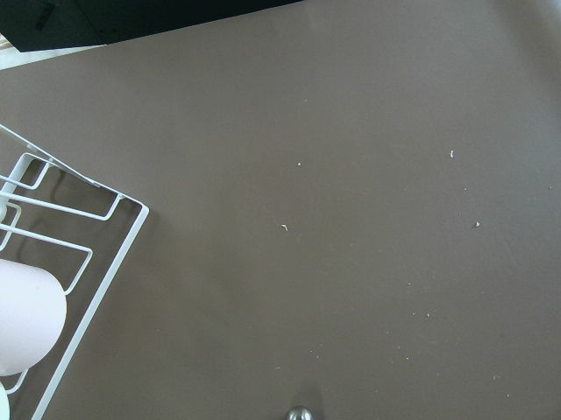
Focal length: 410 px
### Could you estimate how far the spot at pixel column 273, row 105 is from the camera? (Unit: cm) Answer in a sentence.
The spot at pixel column 273, row 105 appears at a camera distance of 40.9 centimetres.

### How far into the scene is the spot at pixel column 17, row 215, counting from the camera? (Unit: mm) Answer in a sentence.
The camera is separated from the spot at pixel column 17, row 215 by 380 millimetres.

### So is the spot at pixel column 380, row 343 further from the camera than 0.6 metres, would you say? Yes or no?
no

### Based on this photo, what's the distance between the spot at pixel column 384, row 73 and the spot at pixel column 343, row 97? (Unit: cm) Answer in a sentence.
The spot at pixel column 384, row 73 and the spot at pixel column 343, row 97 are 5.1 centimetres apart.

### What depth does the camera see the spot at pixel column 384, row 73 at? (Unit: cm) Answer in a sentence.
From the lens, the spot at pixel column 384, row 73 is about 41.5 centimetres away.

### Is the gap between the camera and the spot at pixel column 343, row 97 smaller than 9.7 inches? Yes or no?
no

